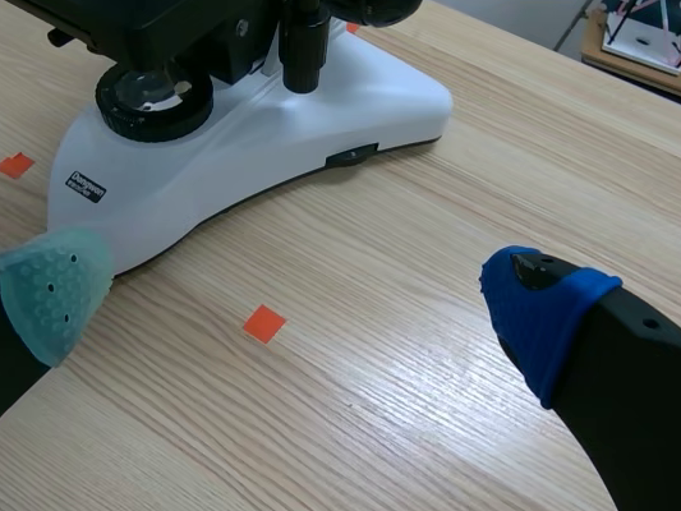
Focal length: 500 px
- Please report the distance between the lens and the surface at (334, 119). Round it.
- 13 in
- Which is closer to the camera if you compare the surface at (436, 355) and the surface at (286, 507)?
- the surface at (286, 507)
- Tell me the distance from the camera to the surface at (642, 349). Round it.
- 3 in
